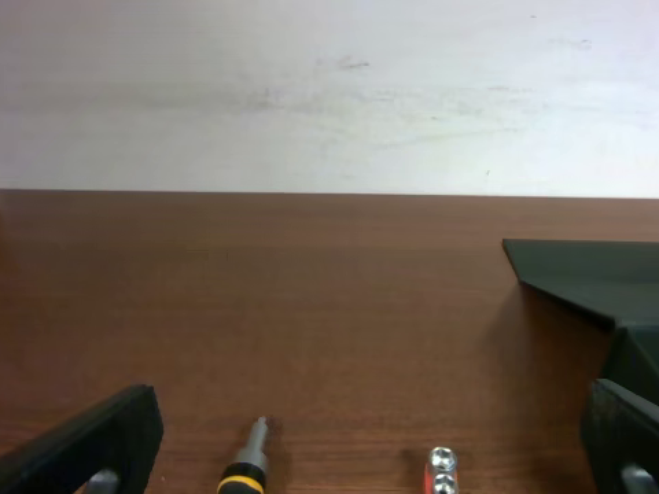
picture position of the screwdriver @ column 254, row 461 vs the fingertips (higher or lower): lower
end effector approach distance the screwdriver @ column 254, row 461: 99 mm
